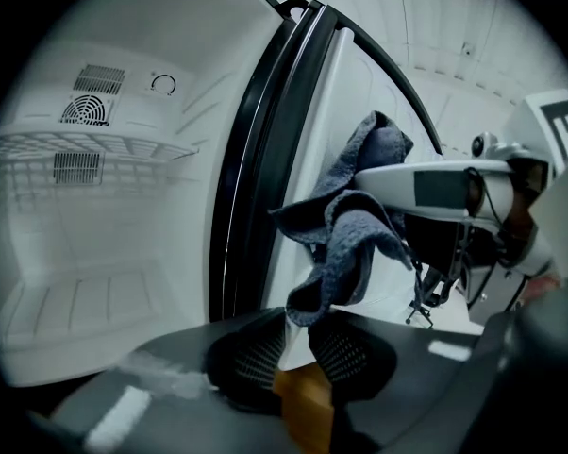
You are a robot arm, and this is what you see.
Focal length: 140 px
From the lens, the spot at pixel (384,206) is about 7.9 cm away.
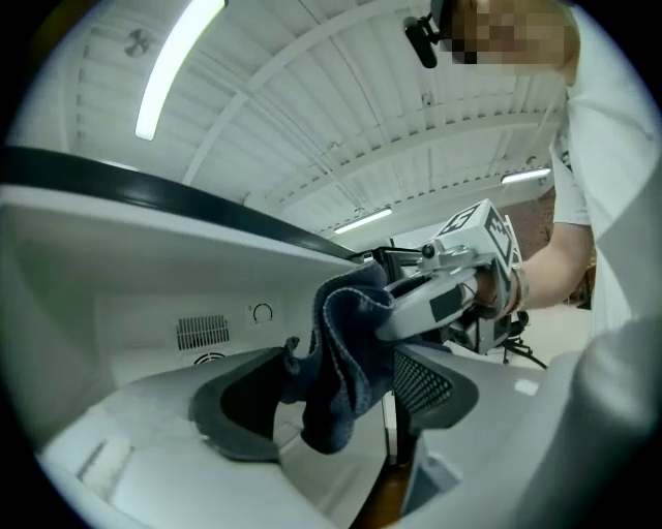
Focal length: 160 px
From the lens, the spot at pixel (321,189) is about 220.6 cm away.
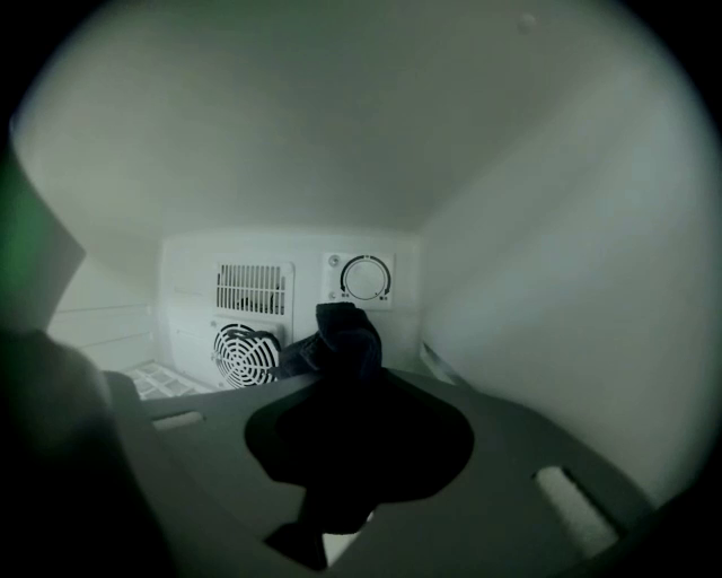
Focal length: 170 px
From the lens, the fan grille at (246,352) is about 14.5 cm away.
